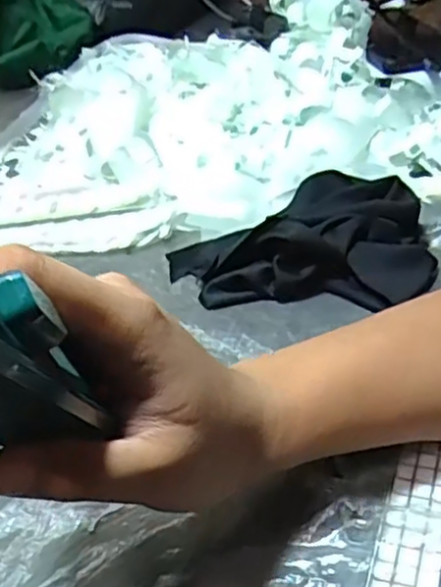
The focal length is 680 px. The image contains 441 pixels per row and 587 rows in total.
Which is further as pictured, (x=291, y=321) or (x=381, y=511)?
(x=291, y=321)

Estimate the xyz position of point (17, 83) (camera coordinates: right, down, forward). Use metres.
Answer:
(-0.243, -0.245, 0.904)

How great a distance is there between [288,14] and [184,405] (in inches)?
21.85

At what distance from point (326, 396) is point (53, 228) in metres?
0.346

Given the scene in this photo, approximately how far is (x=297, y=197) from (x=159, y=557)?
329mm

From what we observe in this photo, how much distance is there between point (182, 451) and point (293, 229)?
24.1 centimetres

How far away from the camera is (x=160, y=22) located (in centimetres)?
99.6

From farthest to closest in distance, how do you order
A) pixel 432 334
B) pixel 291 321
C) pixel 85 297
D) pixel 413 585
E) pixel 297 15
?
pixel 297 15
pixel 291 321
pixel 432 334
pixel 413 585
pixel 85 297

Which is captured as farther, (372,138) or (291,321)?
(372,138)

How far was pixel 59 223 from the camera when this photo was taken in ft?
1.893

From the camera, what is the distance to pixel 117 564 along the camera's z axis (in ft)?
0.964

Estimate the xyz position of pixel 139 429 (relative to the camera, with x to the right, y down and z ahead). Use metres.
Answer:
(-0.028, 0.048, 0.237)

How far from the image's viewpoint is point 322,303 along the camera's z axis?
1.490 feet

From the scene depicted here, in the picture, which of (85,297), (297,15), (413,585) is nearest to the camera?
(85,297)

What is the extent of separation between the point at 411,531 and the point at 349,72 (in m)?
0.461

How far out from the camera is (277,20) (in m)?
0.698

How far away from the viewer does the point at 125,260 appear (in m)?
0.537

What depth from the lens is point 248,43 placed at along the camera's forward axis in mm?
672

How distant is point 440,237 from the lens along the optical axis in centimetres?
52.9

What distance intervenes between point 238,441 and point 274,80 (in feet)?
1.456

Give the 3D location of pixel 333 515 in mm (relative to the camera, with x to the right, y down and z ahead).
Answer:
(52, 102, 297)

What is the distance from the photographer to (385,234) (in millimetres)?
472

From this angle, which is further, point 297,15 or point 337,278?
point 297,15
